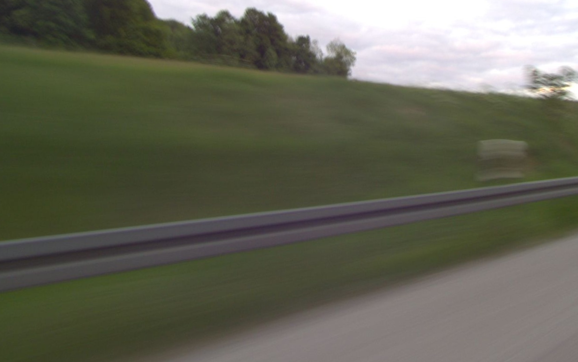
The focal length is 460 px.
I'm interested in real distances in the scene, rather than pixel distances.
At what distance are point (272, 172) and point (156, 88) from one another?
10.1 ft

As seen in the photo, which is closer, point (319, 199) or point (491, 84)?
point (319, 199)

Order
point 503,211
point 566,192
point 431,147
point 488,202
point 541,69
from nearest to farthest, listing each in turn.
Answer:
point 488,202 < point 503,211 < point 566,192 < point 431,147 < point 541,69

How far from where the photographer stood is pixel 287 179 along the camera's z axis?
8227mm

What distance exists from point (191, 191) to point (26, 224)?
2.16 m

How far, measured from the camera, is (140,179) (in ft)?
22.4

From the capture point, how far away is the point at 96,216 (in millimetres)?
6250

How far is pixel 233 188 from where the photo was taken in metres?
7.32

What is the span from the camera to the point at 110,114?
776 centimetres

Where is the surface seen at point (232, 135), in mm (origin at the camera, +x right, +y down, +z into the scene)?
(-1022, -810, 8620)

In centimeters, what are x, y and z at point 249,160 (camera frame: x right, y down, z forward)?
(-68, -36, 831)

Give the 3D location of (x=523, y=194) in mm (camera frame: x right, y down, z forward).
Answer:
(3603, 210, 6904)

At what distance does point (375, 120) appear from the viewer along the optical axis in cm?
1177

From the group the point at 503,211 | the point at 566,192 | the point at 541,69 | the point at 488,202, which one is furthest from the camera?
the point at 541,69

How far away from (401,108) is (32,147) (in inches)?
395

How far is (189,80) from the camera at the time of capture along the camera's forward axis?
33.9ft

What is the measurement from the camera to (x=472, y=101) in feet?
55.9

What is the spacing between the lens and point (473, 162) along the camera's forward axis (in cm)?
1173

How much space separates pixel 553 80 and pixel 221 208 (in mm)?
16227

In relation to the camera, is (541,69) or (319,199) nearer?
(319,199)

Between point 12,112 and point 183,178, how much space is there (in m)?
2.60

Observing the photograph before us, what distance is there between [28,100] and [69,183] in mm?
1735

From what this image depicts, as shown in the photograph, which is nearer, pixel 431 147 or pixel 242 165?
pixel 242 165
